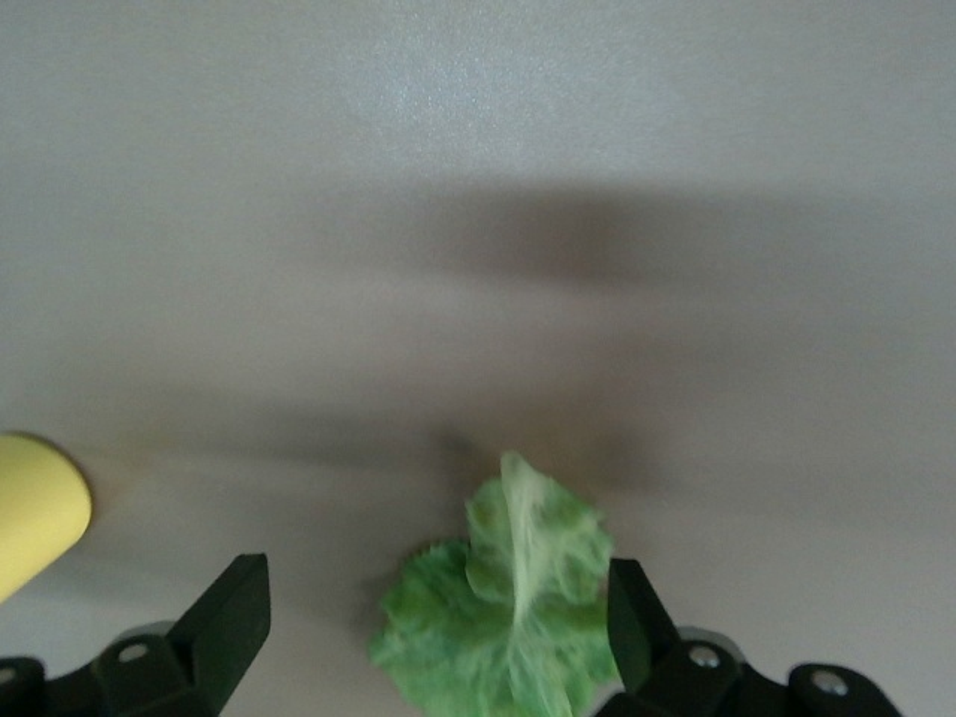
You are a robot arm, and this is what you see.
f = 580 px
### How far should the fingers shift up or down, in the wrist frame, to be in line with the green lettuce leaf @ (496, 628)? (Unit: cm)
down by 6.5 cm

### What side-to-side motion aligns the claw with the green lettuce leaf @ (496, 628)? (Unit: cm)
right by 1.8 cm

### Compute the distance along the gripper's forward axis from the finger tips to the green lettuce leaf @ (496, 628). (Unit: cm)
roughly 7.8 cm

